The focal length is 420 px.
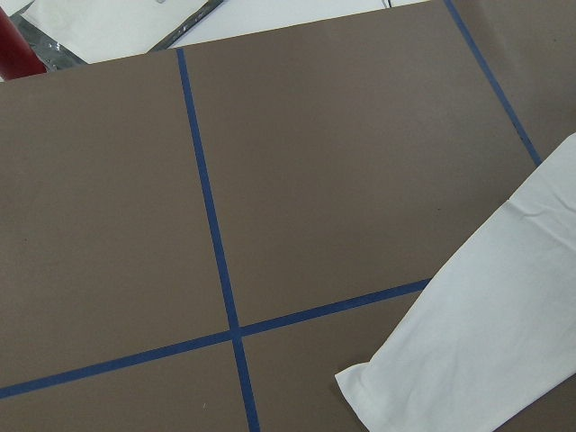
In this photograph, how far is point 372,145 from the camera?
52.2 cm

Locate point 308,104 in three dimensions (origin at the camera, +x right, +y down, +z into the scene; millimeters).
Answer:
(26, -148, 546)

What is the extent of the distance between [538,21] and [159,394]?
27.57 inches

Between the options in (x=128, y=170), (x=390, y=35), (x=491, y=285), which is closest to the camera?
(x=491, y=285)

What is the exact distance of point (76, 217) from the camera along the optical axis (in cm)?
48.4

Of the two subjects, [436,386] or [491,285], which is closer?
[436,386]

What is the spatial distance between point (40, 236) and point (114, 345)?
157 mm

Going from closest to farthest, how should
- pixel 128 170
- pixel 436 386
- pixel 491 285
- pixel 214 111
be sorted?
pixel 436 386 < pixel 491 285 < pixel 128 170 < pixel 214 111

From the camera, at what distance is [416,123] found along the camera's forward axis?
1.754 ft

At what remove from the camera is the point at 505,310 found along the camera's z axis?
0.44 m

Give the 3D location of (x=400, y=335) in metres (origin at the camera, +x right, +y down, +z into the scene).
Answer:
(0.114, 0.119, 0.428)

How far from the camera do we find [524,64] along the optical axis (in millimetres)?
573

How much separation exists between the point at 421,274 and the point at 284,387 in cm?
18.9

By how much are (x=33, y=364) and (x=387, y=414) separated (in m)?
0.36

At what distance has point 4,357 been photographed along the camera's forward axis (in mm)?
425

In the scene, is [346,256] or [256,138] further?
[256,138]

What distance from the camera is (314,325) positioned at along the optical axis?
0.44 meters

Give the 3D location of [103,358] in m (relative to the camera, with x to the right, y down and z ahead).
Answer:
(-0.188, 0.142, 0.425)

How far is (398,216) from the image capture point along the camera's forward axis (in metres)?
0.48

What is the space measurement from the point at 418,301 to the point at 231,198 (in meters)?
0.24

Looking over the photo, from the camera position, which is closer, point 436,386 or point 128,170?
point 436,386

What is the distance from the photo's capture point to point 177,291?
17.78 inches

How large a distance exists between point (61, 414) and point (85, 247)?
17.2cm
